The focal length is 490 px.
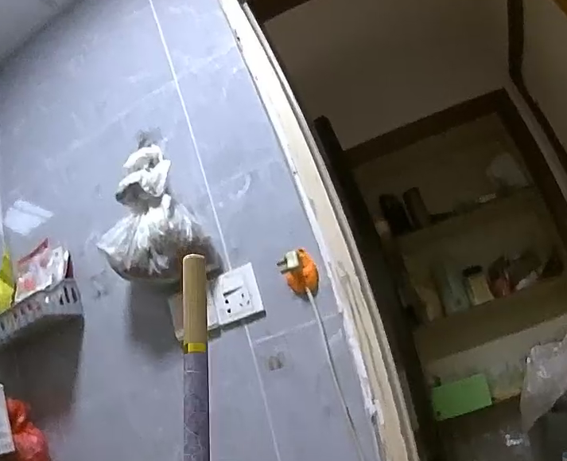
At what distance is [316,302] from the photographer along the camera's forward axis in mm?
781

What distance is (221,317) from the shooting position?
2.690 ft

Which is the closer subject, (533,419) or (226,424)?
(226,424)

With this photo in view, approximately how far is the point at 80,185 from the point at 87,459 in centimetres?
60.8

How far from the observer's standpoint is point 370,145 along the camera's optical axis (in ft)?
7.257

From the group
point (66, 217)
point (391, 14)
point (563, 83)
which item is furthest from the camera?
point (391, 14)

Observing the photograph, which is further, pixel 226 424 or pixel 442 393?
pixel 442 393

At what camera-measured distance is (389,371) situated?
730mm

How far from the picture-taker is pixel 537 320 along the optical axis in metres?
1.822

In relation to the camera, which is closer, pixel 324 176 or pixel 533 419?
pixel 324 176

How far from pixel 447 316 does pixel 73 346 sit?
149.7cm

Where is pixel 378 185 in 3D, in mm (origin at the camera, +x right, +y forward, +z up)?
(432, 2212, 214)

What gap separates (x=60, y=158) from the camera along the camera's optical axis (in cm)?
110.4

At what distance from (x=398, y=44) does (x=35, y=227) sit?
60.34 inches

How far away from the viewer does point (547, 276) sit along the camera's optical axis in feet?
6.016

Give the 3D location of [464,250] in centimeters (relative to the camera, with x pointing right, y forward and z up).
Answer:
(77.8, 200.4, -5.0)

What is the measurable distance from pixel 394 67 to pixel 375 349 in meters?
1.581

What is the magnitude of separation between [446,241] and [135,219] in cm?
153.2

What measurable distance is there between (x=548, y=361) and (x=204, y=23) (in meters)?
1.129

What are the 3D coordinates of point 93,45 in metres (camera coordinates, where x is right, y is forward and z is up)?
(-0.473, 1.186, 0.522)

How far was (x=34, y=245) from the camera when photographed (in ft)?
3.465

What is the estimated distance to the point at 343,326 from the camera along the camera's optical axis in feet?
2.476

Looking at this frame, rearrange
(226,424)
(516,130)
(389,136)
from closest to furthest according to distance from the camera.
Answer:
(226,424), (516,130), (389,136)
